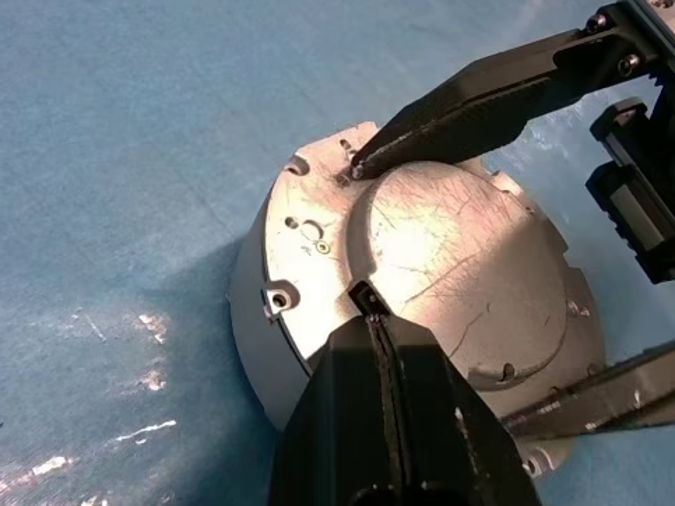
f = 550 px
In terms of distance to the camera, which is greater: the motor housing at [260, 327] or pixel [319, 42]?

pixel [319, 42]

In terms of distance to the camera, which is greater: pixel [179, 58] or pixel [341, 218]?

pixel [179, 58]

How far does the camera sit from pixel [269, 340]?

~0.105 metres

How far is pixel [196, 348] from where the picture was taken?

~0.125 metres

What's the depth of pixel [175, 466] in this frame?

~0.109 metres

